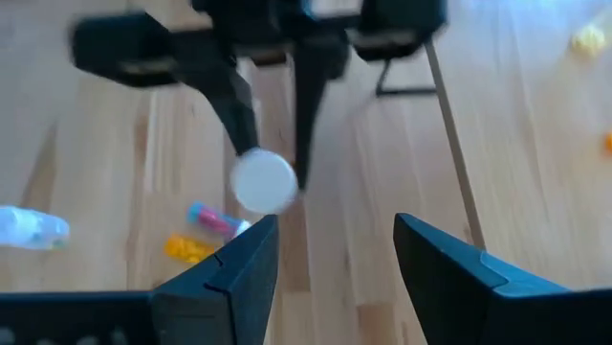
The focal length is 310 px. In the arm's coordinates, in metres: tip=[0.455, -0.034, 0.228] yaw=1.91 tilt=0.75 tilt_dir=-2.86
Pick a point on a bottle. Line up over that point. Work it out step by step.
Bottle: pixel (32, 230)
Where the gripper would land: (310, 273)
Offset right in the picture ≈ -0.249 m
Offset up in the picture ≈ 0.030 m
Picture right, in the arm's axes = (cos(yaw), sin(yaw)) = (cos(1.91), sin(1.91)) = (-0.333, 0.943)
Picture up, in the arm's axes = (-sin(yaw), cos(yaw)) = (-0.943, -0.333)
Move = offset right × picture right + offset up × picture up = -0.249 × (-0.333, 0.943) + 0.030 × (-0.943, -0.333) = (0.055, -0.245) m
New position = tip + move = (0.455, -0.034) + (0.055, -0.245) = (0.510, -0.279) m
Length of the move = √(0.055² + (-0.245)²) = 0.251 m
Lined up already (within 0.02 m)? 0.251 ≥ 0.02, so no
